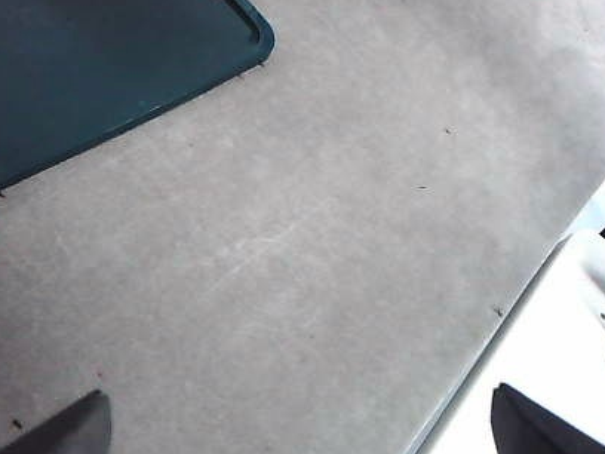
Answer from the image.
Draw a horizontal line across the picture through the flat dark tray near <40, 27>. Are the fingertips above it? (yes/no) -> No.
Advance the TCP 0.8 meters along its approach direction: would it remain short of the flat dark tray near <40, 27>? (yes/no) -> No.
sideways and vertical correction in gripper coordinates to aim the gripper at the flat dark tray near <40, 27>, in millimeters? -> Left: 163 millimeters; up: 50 millimeters.
